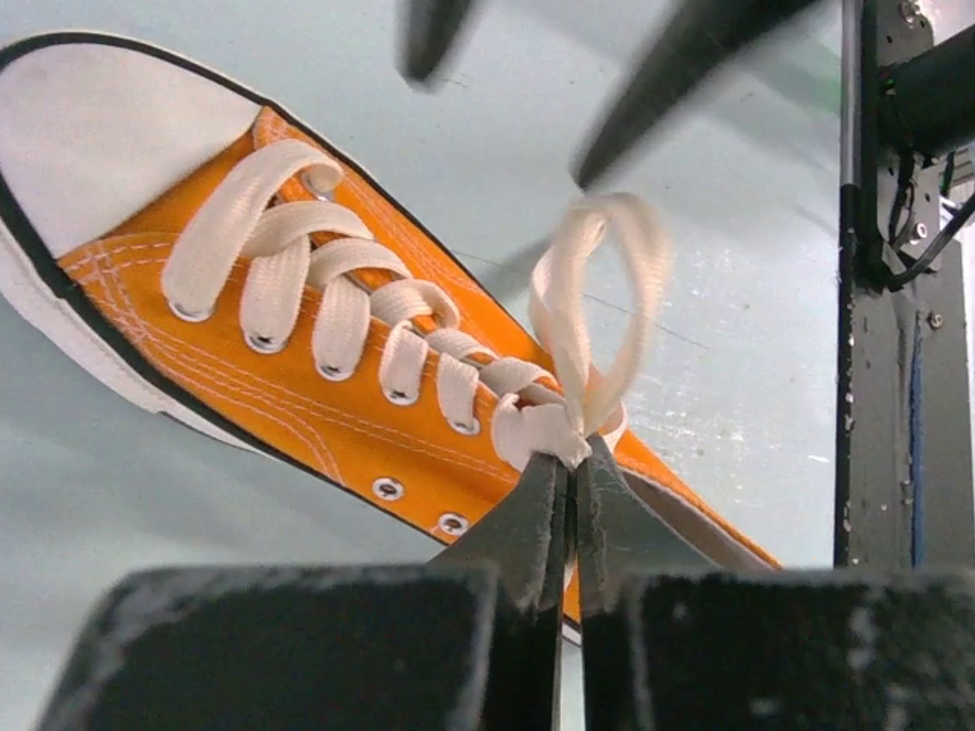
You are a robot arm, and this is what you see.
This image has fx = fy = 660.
Query: How wide do my fingers need to spread to hold the white toe cap @ x=107, y=121?
A) 2.3 cm B) 4.7 cm
Result: B) 4.7 cm
Query: At what distance from the camera does the shoe @ x=223, y=270 appear?
A) 10.0 cm B) 19.9 cm C) 7.0 cm D) 14.1 cm
Result: D) 14.1 cm
Query: Give me the depth of the white toe cap @ x=107, y=121.
A) 14.6 cm B) 7.9 cm
Result: A) 14.6 cm
